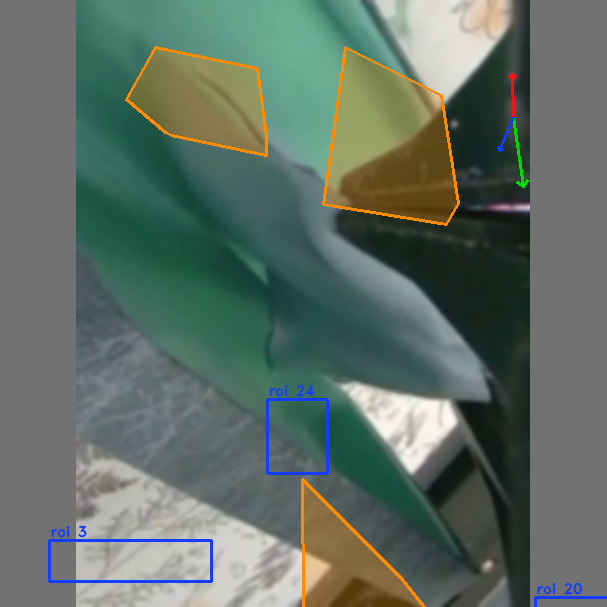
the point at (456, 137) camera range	9.0cm.
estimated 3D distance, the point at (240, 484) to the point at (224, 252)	7.9cm.
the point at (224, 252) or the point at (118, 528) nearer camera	The point at (224, 252).
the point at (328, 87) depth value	19.9cm.
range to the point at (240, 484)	13.4cm.
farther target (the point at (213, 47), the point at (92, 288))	The point at (213, 47).
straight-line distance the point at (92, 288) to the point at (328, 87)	11.2cm.
